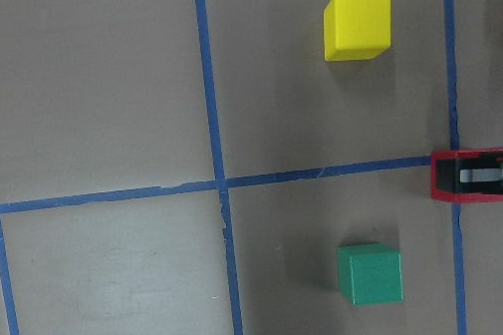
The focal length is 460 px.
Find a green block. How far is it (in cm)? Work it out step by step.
Pixel: (371, 266)
Edges: (339, 276), (400, 271)
Apparent size = √((400 - 339)² + (276 - 271)²) = 61 px
Real size ≈ 6.0 cm
Depth = focal length × real size / apparent size = 460 × 6.0 / 61 = 45.2 cm
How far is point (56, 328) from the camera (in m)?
0.50
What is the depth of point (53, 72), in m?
0.46
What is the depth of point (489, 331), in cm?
49.7
